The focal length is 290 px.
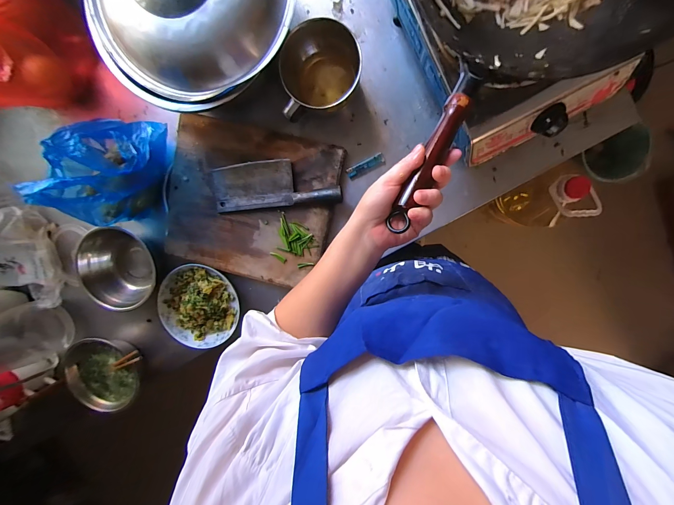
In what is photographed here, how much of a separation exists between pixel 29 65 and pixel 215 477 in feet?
2.522

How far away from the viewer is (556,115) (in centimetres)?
47.9

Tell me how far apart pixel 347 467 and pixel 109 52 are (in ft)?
2.274

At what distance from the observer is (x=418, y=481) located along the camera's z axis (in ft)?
0.590

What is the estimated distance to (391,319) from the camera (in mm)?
271

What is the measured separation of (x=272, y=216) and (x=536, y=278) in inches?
46.46

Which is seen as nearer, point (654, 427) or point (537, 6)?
point (654, 427)

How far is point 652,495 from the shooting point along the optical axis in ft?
0.501

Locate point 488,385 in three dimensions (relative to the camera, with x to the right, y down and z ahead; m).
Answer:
(0.109, 0.095, 0.208)

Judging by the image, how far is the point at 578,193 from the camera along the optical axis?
86.2 centimetres

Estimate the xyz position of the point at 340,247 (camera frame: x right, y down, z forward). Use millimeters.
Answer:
(5, -6, 362)

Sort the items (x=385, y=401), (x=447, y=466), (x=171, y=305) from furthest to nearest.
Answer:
(x=171, y=305) > (x=385, y=401) > (x=447, y=466)

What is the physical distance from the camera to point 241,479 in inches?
8.30

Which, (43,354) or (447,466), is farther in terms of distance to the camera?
(43,354)

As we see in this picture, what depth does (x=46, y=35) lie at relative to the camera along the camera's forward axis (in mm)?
560

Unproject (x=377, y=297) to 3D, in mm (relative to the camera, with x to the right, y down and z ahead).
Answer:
(67, 73, 475)

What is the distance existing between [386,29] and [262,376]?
2.095 ft

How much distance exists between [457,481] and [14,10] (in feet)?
2.999

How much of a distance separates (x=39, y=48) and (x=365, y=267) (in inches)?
29.15

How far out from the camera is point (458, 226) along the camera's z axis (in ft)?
4.320

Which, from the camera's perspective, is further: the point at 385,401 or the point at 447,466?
the point at 385,401

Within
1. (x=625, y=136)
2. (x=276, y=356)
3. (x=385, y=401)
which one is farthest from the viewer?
(x=625, y=136)

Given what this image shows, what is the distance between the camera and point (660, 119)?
1.465m
